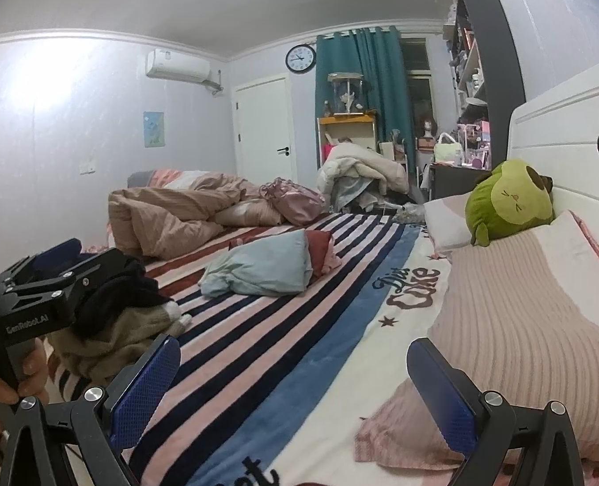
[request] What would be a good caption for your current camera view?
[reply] A bedroom with clothes and rumpled bedding spread over a striped bed, seen from between gripper jaws.
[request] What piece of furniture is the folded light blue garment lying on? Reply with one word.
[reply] Bed
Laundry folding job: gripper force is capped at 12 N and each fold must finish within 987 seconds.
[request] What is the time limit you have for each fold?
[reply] 987 seconds
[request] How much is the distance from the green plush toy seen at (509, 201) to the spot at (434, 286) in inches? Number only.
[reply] 12.6
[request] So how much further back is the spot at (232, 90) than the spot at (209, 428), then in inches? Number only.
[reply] 128.0
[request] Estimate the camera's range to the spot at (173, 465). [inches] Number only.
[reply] 8.0
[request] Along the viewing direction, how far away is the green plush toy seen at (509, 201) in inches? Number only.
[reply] 21.7
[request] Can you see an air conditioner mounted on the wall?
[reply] Yes, there is a white air conditioner high up on the wall.
